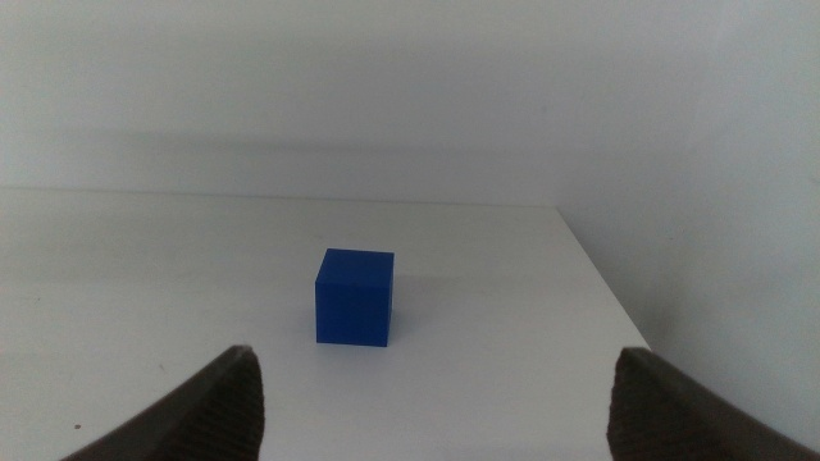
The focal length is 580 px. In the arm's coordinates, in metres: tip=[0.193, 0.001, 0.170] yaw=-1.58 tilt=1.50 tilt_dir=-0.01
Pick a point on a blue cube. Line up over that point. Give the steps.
Blue cube: at (354, 281)
Spot straight below the gripper: below the picture
Error right in the picture ≈ -0.036 m
Error up in the picture ≈ 0.252 m
Picture right, in the arm's axes = (cos(yaw), sin(yaw)) = (cos(-1.58), sin(-1.58)) = (-0.009, -1.000)
Picture up, in the arm's axes = (-sin(yaw), cos(yaw)) = (1.000, -0.009)
Move = error right · picture right + error up · picture up = -0.036 · (-0.009, -1.000) + 0.252 · (1.000, -0.009) = (0.252, 0.034) m
Goal = tip + move = (0.193, 0.001) + (0.252, 0.034) = (0.445, 0.035) m
Distance to move = √(0.252² + 0.034²) = 0.254 m
Lined up before the move (within 0.02 m)? 0.254 ≥ 0.02, so no
